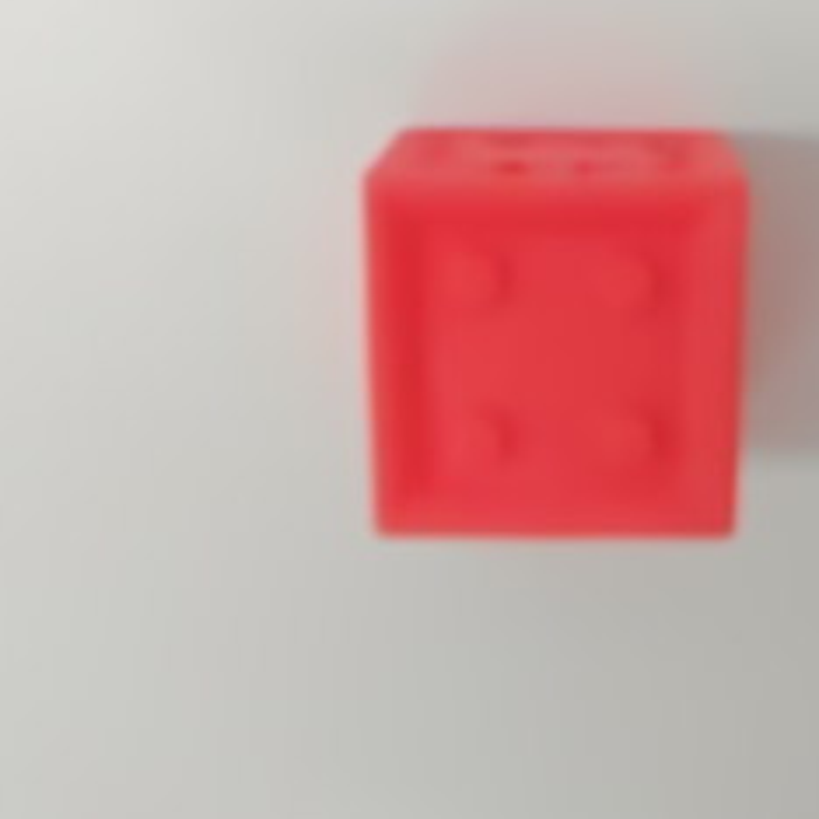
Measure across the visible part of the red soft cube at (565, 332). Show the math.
Physical size ≈ 5.2 cm
Endpoints: (372, 332), (740, 332)
Apparent size = 740 - 372 = 368 px
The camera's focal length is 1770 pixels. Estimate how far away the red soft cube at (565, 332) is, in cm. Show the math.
Distance from the camera = focal length · physical size / apparent size = 1770 · 5.2 / 368 = 25.0 cm
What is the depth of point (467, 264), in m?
0.249
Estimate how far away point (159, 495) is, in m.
0.312
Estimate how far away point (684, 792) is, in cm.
32.8
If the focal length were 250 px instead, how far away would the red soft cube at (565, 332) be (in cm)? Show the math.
Distance from the camera = focal length · physical size / apparent size = 250 · 5.2 / 368 = 3.5 cm
